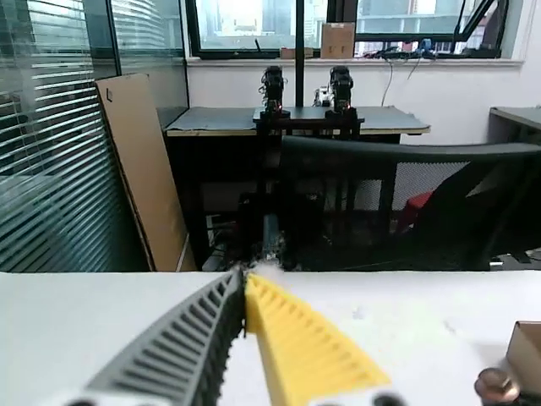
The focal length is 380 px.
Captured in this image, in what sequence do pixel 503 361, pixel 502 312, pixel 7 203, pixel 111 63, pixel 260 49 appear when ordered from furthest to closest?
1. pixel 260 49
2. pixel 111 63
3. pixel 7 203
4. pixel 502 312
5. pixel 503 361

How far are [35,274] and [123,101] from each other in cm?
65.7

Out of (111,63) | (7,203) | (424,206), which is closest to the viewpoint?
(7,203)

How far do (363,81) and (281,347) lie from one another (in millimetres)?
1909

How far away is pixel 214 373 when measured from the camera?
90 mm

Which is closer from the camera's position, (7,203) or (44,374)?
(44,374)

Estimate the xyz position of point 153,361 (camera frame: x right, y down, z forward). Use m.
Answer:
(-0.026, 0.035, 0.085)

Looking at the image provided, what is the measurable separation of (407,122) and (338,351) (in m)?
1.475

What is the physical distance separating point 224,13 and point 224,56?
0.183 meters

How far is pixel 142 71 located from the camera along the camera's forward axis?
1.257 m

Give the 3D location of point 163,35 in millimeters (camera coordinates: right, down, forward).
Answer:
(-420, -657, 1495)

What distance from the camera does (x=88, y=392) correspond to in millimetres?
77

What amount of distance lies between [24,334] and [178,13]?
5.457 feet

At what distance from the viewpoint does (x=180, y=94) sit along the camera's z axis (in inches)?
66.82

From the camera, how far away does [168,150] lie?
1.508 m

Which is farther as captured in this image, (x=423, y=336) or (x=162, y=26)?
(x=162, y=26)

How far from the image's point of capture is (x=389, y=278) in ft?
1.686

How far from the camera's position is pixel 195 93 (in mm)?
1881

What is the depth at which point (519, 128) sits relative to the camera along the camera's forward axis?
1858mm

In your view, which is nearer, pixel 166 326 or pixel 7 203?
pixel 166 326

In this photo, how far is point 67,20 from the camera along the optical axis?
0.830m

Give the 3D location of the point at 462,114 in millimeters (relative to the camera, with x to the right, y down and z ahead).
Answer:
(958, -446, 1917)

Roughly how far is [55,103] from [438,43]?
1.781 meters
